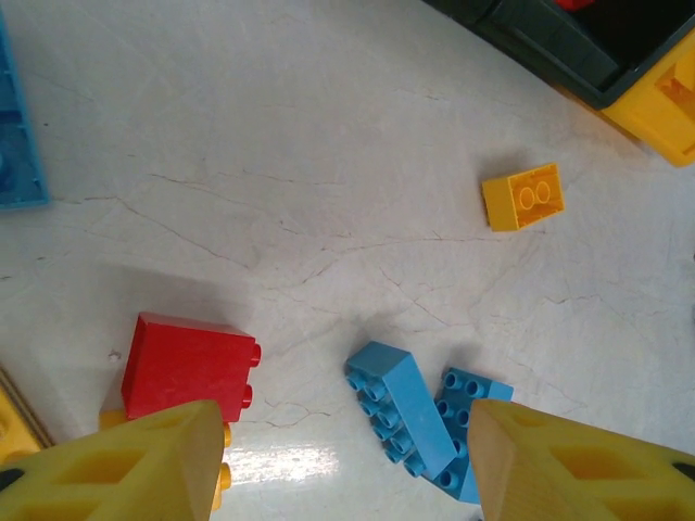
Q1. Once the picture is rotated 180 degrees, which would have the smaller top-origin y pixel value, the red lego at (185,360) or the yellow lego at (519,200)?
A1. the red lego

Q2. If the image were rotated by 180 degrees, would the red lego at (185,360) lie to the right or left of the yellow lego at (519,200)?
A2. right

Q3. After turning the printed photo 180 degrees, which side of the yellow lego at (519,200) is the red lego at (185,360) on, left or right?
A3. right

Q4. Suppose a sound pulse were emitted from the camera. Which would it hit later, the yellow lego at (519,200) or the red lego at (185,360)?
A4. the yellow lego

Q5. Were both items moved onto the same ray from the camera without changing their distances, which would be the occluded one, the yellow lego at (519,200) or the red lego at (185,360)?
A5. the yellow lego

